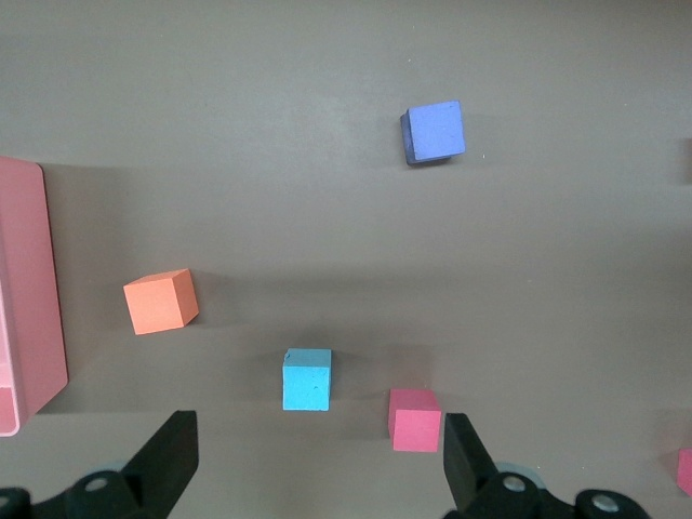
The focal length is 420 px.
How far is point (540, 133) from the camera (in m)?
0.532
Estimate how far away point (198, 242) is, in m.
0.545
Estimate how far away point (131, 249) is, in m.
0.544
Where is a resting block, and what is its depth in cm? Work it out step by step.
Pixel: (414, 410)
Endpoints: (414, 389), (414, 451)
Apparent size = 451 − 389 = 62 px
Physical size ≈ 7.9 cm
Depth = focal length × physical size / apparent size = 420 × 7.9 / 62 = 53.5 cm
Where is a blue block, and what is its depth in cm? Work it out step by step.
Pixel: (306, 367)
Endpoints: (307, 349), (307, 410)
Apparent size = 410 − 349 = 61 px
Physical size ≈ 7.7 cm
Depth = focal length × physical size / apparent size = 420 × 7.7 / 61 = 53.0 cm
